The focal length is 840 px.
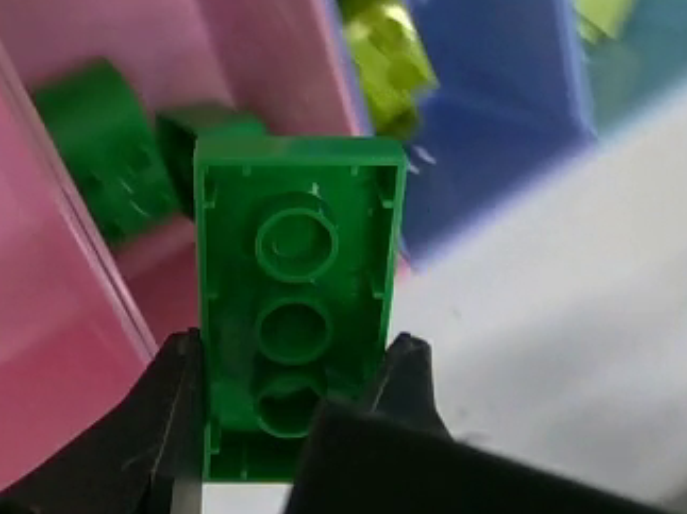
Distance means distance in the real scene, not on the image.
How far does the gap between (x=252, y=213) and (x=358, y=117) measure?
0.295 ft

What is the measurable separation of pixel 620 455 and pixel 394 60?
1.045ft

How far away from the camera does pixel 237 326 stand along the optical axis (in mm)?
138

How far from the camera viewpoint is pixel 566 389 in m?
0.427

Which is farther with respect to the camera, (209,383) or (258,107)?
(258,107)

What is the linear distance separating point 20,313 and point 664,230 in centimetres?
31.4

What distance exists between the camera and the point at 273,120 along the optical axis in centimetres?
25.0

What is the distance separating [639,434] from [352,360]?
15.09 inches

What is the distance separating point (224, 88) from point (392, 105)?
5.4 centimetres

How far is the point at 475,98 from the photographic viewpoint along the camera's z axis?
11.56 inches

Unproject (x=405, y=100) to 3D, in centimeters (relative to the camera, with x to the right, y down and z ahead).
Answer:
(1.8, -4.7, 25.4)

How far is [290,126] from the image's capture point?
24.2 centimetres

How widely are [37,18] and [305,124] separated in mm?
79

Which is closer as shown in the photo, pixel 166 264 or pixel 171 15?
pixel 171 15

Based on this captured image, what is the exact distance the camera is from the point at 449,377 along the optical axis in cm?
37.5

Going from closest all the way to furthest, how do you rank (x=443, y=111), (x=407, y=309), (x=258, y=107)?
(x=258, y=107)
(x=443, y=111)
(x=407, y=309)

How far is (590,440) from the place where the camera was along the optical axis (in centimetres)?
45.6

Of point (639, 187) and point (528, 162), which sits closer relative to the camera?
point (528, 162)

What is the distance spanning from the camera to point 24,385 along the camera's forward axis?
0.237 m

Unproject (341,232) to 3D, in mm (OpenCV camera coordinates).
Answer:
(-1, -4, 133)

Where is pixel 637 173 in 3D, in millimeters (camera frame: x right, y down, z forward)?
(134, -39, 400)

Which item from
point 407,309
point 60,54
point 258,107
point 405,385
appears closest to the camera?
point 405,385

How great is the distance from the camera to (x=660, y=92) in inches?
10.76
